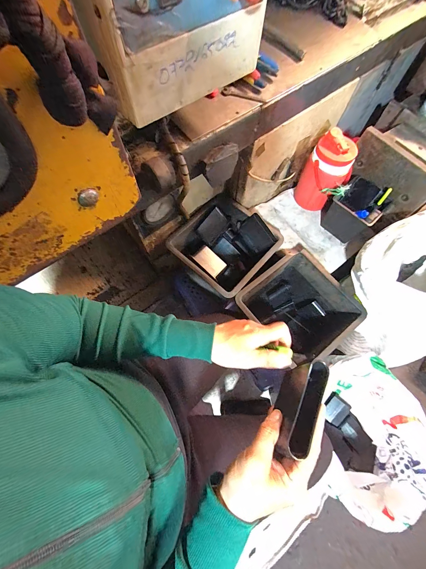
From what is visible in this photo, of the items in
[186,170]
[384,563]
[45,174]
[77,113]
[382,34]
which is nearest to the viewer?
[77,113]

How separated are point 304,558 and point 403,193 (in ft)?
4.015

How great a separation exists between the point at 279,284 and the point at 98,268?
0.626 m

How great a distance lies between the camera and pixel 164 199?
61.8cm

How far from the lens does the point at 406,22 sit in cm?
62.2

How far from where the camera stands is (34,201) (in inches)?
11.49

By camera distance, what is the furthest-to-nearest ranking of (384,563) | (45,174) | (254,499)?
(384,563), (45,174), (254,499)

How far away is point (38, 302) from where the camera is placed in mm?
271

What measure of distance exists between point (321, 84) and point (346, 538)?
4.699 feet

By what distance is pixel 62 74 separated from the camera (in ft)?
0.562

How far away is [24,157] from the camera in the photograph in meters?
0.247

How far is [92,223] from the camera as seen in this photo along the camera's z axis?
1.237 ft

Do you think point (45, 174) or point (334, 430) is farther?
point (334, 430)

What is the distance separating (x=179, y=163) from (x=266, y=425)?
439 millimetres

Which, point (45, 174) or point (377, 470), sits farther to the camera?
point (377, 470)

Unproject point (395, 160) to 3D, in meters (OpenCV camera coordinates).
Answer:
(0.493, -0.336, 0.653)

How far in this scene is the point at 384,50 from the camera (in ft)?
2.092

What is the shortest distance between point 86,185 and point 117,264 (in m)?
0.556

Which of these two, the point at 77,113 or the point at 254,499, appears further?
the point at 254,499

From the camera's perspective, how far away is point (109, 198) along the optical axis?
36.0 cm

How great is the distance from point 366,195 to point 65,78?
0.779m

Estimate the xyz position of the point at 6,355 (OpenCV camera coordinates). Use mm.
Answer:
(-153, 52, 179)

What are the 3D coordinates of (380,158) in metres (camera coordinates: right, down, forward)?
(0.465, -0.351, 0.671)
